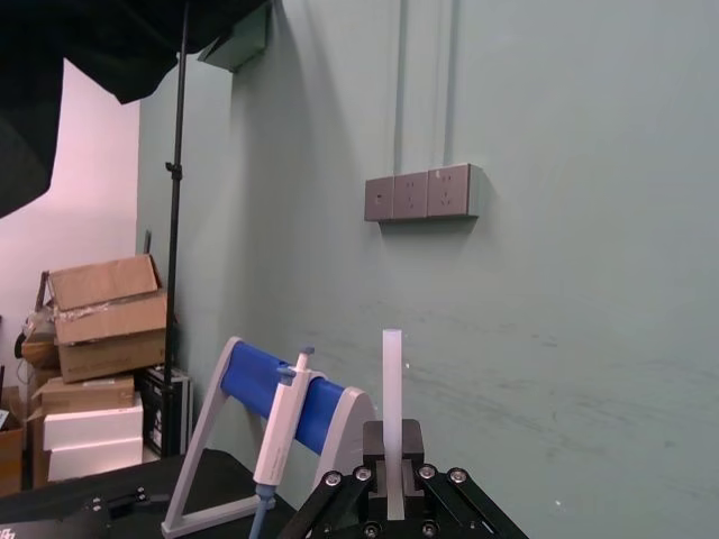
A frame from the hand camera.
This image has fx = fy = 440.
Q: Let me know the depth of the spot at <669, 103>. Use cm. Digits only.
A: 55.3
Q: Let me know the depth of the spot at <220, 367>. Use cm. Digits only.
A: 62.9
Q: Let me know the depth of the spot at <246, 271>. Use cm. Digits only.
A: 140.5
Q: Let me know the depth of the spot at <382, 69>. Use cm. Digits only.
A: 94.7
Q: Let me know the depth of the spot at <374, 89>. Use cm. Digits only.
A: 96.4
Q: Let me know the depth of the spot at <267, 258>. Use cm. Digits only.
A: 130.4
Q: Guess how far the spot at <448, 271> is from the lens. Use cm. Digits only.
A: 80.7
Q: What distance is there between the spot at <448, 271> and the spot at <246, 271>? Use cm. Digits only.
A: 79.7
